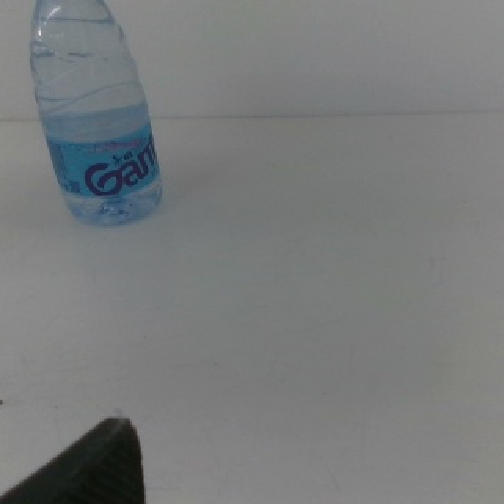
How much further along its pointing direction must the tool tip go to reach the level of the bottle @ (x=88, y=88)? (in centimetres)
33.8
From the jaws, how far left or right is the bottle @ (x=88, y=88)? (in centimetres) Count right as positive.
-14.6
